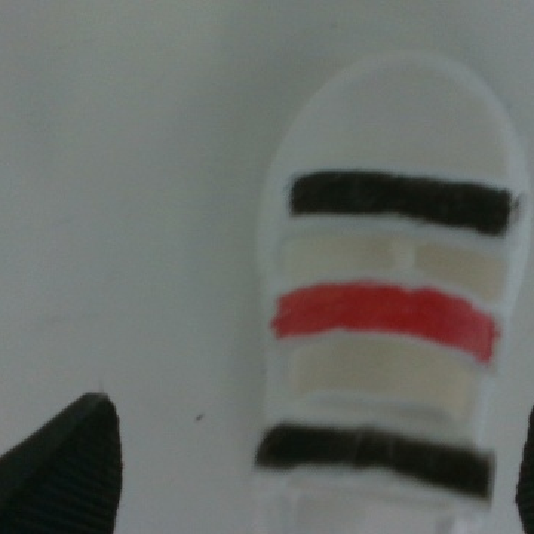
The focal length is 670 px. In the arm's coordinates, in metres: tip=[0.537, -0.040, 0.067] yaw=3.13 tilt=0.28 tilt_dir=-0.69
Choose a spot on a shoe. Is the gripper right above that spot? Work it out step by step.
Shoe: pixel (390, 310)
Going straight down, the gripper lands at: (319, 444)
Gap right in the picture ≈ 0.012 m
Gap up in the picture ≈ 0.022 m
Picture right, in the arm's axes = (cos(yaw), sin(yaw)) = (cos(3.13), sin(3.13)) = (-1.000, 0.012)
Picture up, in the arm's axes = (-sin(yaw), cos(yaw)) = (-0.012, -1.000)
Move = gap right × picture right + gap up × picture up = 0.012 × (-1.000, 0.012) + 0.022 × (-0.012, -1.000) = (-0.012, -0.022) m
Target = tip + move = (0.537, -0.040) + (-0.012, -0.022) = (0.525, -0.062) m
Distance to move = √((-0.012)² + (-0.022)²) = 0.025 m
Lined up (within 0.02 m)? 0.025 ≥ 0.02, so no
